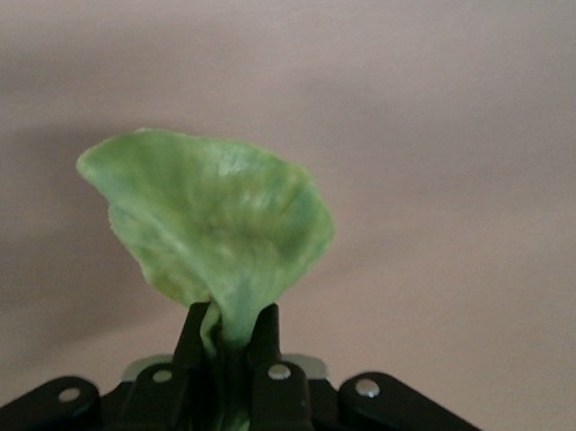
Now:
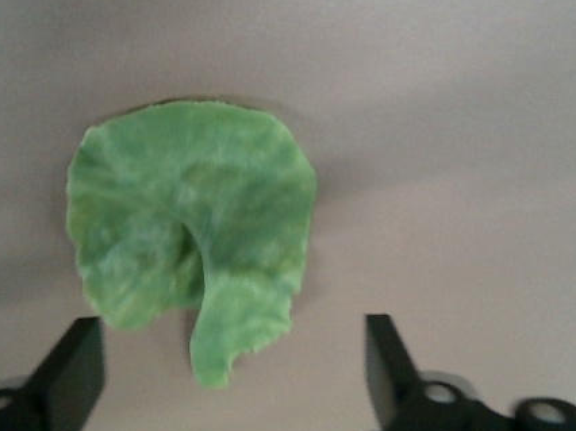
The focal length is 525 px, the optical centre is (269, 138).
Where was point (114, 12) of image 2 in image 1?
[446, 14]
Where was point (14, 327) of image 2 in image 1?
[305, 297]
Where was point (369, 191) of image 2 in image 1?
out of view
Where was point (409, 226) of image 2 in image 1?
out of view
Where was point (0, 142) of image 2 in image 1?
[339, 119]
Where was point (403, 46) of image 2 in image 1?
out of view
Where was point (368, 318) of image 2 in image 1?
on the gripper
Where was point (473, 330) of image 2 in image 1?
out of view
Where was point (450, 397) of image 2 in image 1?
on the gripper
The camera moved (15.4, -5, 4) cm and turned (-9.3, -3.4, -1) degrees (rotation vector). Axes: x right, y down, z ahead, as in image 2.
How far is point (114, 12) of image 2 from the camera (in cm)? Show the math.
Same point in image 1: (446, 14)
Lens distortion: small
Corrected for the turn = (446, 14) rotated by (9.3, 3.4, 1) degrees = (495, -81)
Shift in x = 495 − 114 = 381 px
Pixels from centre = 495 − 269 = 226 px
Depth = (focal length × move right − pixels from centre × move ahead) ÷ shift = (525 × 15.4 − 226 × 4) ÷ 381 = (8085 − 904) ÷ 381 = 7181 ÷ 381 = 18.8 cm
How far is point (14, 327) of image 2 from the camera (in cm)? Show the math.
Same point in image 1: (305, 297)
Lens distortion: small
Corrected for the turn = (305, 297) rotated by (9.3, 3.4, 1) degrees = (333, 209)
Shift in x = 333 − 14 = 319 px
Pixels from centre = 333 − 269 = 64 px
Depth = (focal length × move right − pixels from centre × move ahead) ÷ shift = (525 × 15.4 − 64 × 4) ÷ 319 = (8085 − 256) ÷ 319 = 7829 ÷ 319 = 24.5 cm
